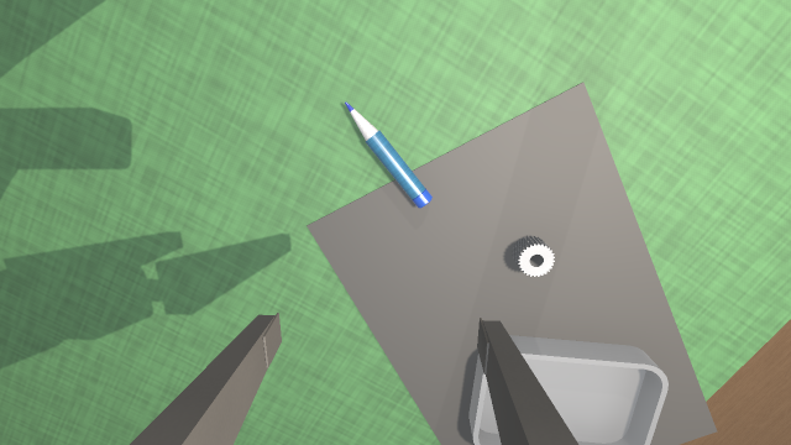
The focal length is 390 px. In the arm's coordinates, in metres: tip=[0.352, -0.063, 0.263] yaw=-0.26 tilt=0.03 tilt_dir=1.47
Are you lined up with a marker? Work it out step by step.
Marker: at (392, 160)
Spot straight below the gripper: (399, 190)
Error right in the image ≈ -0.007 m
Error up in the image ≈ 0.030 m
Image right, in the arm's axes = (cos(yaw), sin(yaw)) = (cos(-0.26), sin(-0.26)) = (0.966, -0.257)
Image up, in the arm's axes = (-sin(yaw), cos(yaw)) = (0.257, 0.966)
Move = error right × image right + error up × image up = -0.007 × (0.966, -0.257) + 0.030 × (0.257, 0.966) = (0.001, 0.031) m
Target = tip + move = (0.352, -0.063) + (0.001, 0.031) = (0.353, -0.032) m
Length of the move = √(0.001² + 0.031²) = 0.031 m
Lined up (within 0.02 m)? 0.031 ≥ 0.02, so no
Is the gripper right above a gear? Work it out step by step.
Gear: at (538, 261)
Spot straight below the gripper: (399, 190)
Error right in the image ≈ 0.128 m
Error up in the image ≈ -0.061 m
Image right, in the arm's axes = (cos(yaw), sin(yaw)) = (cos(-0.26), sin(-0.26)) = (0.966, -0.257)
Image up, in the arm's axes = (-sin(yaw), cos(yaw)) = (0.257, 0.966)
Move = error right × image right + error up × image up = 0.128 × (0.966, -0.257) + (-0.061) × (0.257, 0.966) = (0.108, -0.092) m
Target = tip + move = (0.352, -0.063) + (0.108, -0.092) = (0.460, -0.155) m
Length of the move = √(0.108² + (-0.092)²) = 0.142 m
Lined up (within 0.02 m)? 0.142 ≥ 0.02, so no
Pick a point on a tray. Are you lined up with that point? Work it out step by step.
Tray: at (585, 391)
Spot straight below the gripper: (399, 190)
Error right in the image ≈ 0.197 m
Error up in the image ≈ -0.211 m
Image right, in the arm's axes = (cos(yaw), sin(yaw)) = (cos(-0.26), sin(-0.26)) = (0.966, -0.257)
Image up, in the arm's axes = (-sin(yaw), cos(yaw)) = (0.257, 0.966)
Move = error right × image right + error up × image up = 0.197 × (0.966, -0.257) + (-0.211) × (0.257, 0.966) = (0.136, -0.254) m
Target = tip + move = (0.352, -0.063) + (0.136, -0.254) = (0.488, -0.317) m
Length of the move = √(0.136² + (-0.254)²) = 0.288 m
Lined up (within 0.02 m)? 0.288 ≥ 0.02, so no
